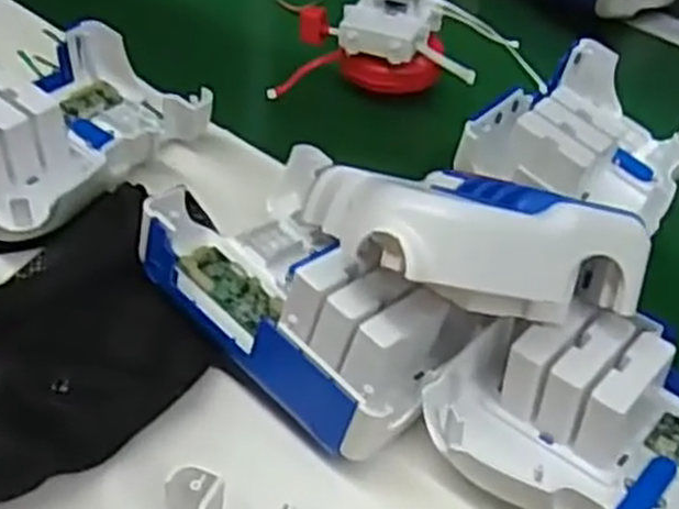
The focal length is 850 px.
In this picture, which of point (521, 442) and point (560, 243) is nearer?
point (560, 243)

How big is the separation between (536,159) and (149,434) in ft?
1.022

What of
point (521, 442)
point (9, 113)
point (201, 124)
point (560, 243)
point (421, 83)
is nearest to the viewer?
point (560, 243)

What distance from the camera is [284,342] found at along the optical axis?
0.440 metres

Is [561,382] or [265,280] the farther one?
[265,280]

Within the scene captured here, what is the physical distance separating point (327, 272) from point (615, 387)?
16.0 cm

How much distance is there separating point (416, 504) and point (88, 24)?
44.9cm

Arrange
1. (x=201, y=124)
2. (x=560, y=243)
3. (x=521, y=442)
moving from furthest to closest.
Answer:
(x=201, y=124) → (x=521, y=442) → (x=560, y=243)

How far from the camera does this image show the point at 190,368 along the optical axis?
1.619 feet

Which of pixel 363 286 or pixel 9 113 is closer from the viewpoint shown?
pixel 363 286

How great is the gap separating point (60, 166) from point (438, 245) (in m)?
0.336

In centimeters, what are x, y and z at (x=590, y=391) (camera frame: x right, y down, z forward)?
(12.5, 6.8, 41.2)

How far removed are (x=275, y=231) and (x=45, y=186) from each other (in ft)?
0.582

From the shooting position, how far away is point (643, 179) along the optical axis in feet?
2.115

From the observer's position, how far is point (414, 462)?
1.506ft

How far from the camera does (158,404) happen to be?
1.563 feet

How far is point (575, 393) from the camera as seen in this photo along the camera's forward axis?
41.6cm

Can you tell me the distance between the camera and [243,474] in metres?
0.454

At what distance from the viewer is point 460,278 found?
0.387 metres

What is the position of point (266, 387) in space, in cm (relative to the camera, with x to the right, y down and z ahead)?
(-3.8, 7.1, 45.6)

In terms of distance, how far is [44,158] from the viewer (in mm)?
603

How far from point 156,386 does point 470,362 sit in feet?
0.574

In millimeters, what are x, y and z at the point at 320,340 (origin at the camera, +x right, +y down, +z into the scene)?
(-10, 46, 457)
